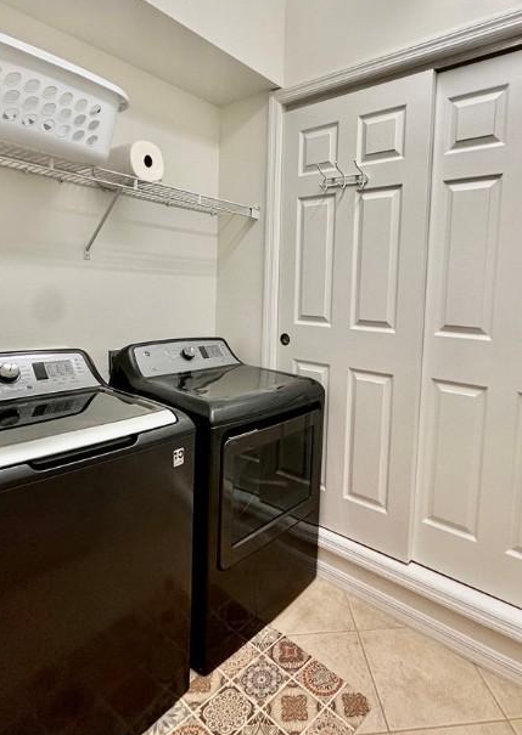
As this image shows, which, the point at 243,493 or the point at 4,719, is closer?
the point at 4,719

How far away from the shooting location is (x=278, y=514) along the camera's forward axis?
1714 mm

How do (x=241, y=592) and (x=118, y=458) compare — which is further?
(x=241, y=592)

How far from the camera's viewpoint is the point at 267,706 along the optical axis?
1399 millimetres

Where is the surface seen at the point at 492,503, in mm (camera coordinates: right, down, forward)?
(843, 490, 1546)

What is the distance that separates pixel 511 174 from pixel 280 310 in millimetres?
1091

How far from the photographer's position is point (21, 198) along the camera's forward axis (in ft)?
5.10

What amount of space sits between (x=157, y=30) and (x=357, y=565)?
2291 mm

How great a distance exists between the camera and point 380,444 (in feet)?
5.88

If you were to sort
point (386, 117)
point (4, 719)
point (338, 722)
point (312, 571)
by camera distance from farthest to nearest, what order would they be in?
1. point (312, 571)
2. point (386, 117)
3. point (338, 722)
4. point (4, 719)

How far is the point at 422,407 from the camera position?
1.68m

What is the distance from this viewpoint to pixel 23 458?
0.95m

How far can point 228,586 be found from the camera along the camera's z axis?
1.53 meters

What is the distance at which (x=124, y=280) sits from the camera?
1899mm

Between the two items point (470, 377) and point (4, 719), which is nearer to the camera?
point (4, 719)

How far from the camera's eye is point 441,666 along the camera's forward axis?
1559 mm

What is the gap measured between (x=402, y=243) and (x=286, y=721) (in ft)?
5.39

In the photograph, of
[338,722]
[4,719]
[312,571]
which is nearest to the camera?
[4,719]

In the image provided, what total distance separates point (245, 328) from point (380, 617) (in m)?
1.41

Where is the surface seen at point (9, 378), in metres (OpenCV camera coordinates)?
(-0.77, 0.03, 1.35)

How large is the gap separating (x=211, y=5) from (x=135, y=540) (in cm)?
190

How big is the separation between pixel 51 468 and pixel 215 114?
1967 millimetres

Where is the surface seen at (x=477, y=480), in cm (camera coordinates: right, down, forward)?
(81, 41, 157)
